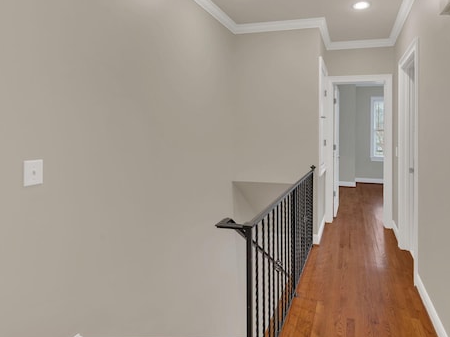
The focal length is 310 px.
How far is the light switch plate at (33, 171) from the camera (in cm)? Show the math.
Edges: (33, 159), (33, 186)
Actual span: about 12.6 cm
Apparent span = 186 - 159 = 27 px
Distance from the camera = focal length * actual span / apparent span = 310 * 12.6 / 27 = 144.7 cm
